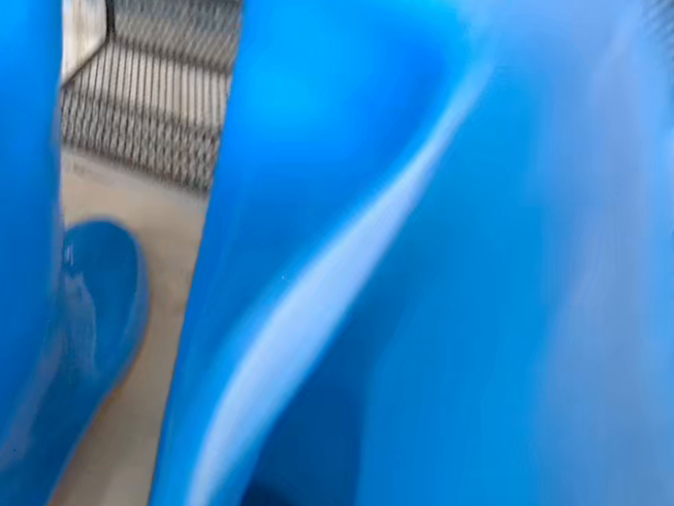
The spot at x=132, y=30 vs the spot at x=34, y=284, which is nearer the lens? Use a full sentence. Between the spot at x=34, y=284 and the spot at x=132, y=30, the nearer to the camera turns out to be the spot at x=34, y=284.
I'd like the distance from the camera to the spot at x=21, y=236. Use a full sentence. In this image, the depth of the spot at x=21, y=236 is roughly 8.2in.
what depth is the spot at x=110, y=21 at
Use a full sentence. The z-distance from the camera to the spot at x=110, y=21 is 18.3in.
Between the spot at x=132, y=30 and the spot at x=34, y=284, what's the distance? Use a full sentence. The distance from the spot at x=132, y=30 to the spot at x=34, y=284 is 11.3in.
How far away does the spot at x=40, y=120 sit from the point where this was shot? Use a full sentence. From where the picture was taken, the spot at x=40, y=120 is about 8.0in away.
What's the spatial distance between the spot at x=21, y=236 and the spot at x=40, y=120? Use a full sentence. A string stretched from the spot at x=21, y=236 to the spot at x=40, y=120 would measure 1.4in.
